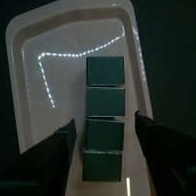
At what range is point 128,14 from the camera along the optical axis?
0.606 ft

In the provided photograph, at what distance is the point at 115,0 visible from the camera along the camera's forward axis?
185 mm

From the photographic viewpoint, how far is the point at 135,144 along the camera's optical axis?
182 millimetres

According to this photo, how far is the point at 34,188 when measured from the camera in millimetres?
69

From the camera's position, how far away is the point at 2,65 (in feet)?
0.606

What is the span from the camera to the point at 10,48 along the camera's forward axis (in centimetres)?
17.9

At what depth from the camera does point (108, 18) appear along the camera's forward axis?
0.190m

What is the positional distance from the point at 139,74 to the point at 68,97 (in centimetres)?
8.6

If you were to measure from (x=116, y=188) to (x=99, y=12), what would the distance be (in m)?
0.158

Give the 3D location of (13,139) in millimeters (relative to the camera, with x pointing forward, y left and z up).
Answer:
(182, 99, -37)

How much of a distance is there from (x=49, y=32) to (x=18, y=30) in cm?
3.4

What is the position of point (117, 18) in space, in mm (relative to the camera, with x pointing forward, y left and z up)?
(190, -24, 73)

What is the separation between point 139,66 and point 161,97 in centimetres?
4.2

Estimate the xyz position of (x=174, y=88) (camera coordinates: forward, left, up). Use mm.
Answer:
(193, -96, 9)

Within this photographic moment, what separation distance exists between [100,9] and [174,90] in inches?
4.65

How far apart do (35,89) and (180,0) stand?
7.97 inches

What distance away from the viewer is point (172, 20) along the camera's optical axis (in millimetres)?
197

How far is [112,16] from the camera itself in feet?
0.620
